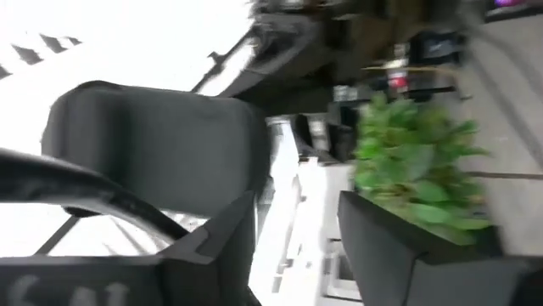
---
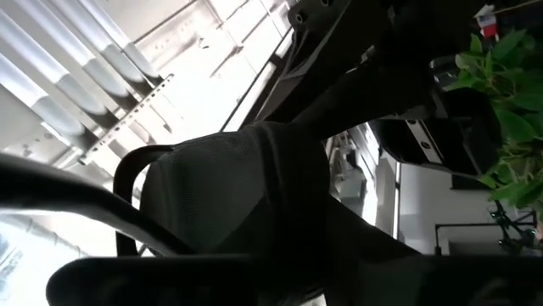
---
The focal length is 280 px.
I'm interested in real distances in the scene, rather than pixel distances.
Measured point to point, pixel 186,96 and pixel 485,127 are 2.56 metres apart.
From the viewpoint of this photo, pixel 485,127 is 0.13 metres away.
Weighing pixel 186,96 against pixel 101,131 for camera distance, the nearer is pixel 101,131.
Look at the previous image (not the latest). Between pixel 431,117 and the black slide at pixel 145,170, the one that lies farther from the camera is pixel 431,117.
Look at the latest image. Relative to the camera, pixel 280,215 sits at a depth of 0.08 metres.
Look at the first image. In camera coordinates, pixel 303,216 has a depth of 4.86 metres.
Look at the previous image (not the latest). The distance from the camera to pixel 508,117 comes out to 2.65 metres.
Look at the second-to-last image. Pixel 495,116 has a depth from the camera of 2.92 metres.
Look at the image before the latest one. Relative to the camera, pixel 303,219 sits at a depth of 4.84 metres.
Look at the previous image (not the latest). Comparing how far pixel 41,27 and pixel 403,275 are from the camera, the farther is pixel 41,27.
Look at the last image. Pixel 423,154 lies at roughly 0.16 metres from the camera.
